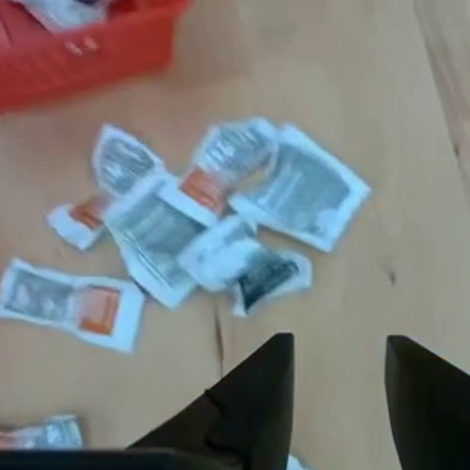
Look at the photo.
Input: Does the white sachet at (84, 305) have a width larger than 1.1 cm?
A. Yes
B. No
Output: A
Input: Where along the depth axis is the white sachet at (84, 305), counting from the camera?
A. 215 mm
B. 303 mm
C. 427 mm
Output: A
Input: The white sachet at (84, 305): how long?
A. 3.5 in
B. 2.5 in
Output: B
